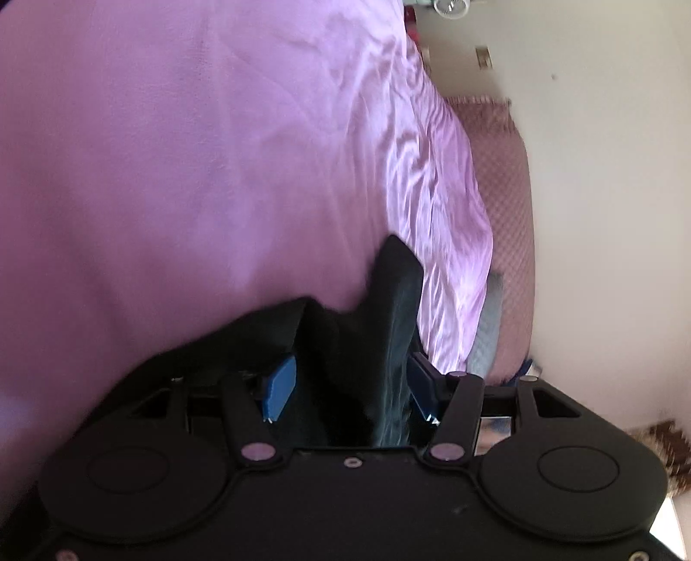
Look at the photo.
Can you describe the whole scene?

A wide pink-purple sheet, which looks like it covers a bed, fills much of the view, with a dark piece of cloth lying at its near edge. The black gripper with blue finger pads is at the bottom. Behind the sheet are a reddish quilted-looking surface, something grey and a pale wall.

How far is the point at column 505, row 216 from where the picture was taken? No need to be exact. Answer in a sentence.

Seen from the camera, the point at column 505, row 216 lies at a depth of 173 centimetres.

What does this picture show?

A black gripper is close to some dark cloth beside a large pink-purple sheet in a room with pale walls.

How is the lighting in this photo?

It is uneven, with the dark cloth and gripper in shadow and a bright area at the lower right edge.

